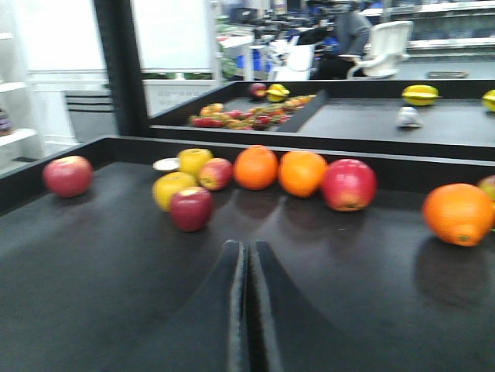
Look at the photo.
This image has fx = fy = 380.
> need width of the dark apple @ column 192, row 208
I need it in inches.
3.0 inches
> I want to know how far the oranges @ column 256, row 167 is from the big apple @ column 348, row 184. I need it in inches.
Looks like 8.0 inches.
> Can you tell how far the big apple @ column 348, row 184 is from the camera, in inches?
It's about 26.6 inches away.
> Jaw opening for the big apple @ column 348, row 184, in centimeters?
Probably around 9.9 centimeters.
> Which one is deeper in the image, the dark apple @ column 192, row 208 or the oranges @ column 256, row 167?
The oranges is further away.
